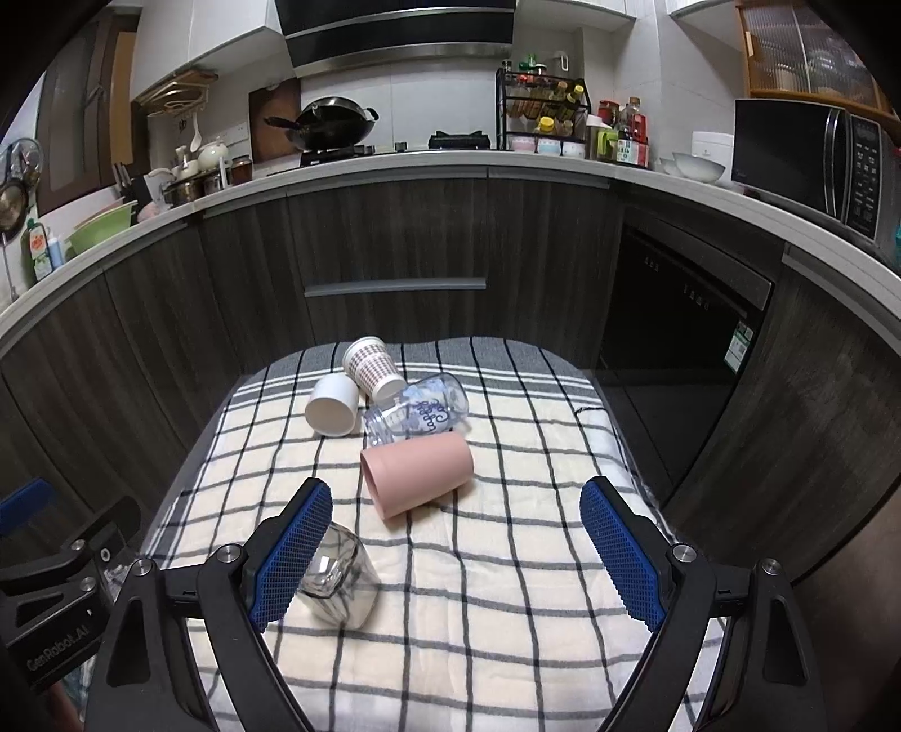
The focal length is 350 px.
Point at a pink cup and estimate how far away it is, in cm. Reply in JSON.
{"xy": [408, 473], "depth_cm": 32.6}
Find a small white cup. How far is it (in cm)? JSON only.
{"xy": [333, 402], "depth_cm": 41.7}
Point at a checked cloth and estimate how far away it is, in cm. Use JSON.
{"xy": [499, 621], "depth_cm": 25.6}
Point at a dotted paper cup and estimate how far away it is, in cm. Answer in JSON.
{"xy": [367, 362], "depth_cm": 48.5}
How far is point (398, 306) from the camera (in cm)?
109.4
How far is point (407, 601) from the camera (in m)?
0.27
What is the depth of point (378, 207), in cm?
89.7
